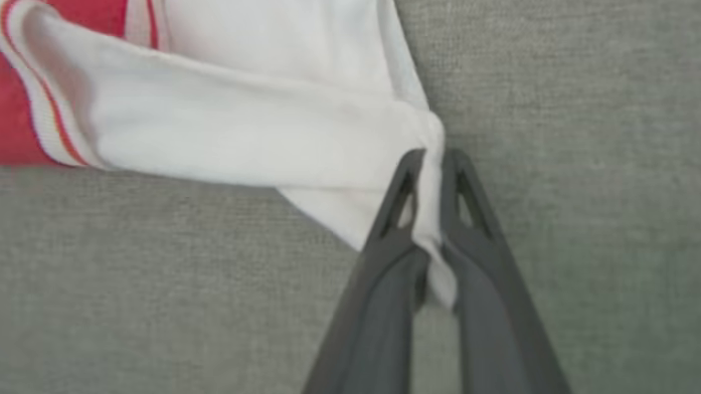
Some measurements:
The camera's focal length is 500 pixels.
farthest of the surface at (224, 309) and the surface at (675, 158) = the surface at (224, 309)
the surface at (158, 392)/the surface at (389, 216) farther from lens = the surface at (158, 392)
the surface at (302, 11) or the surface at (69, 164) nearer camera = the surface at (302, 11)
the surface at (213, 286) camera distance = 14.8 centimetres
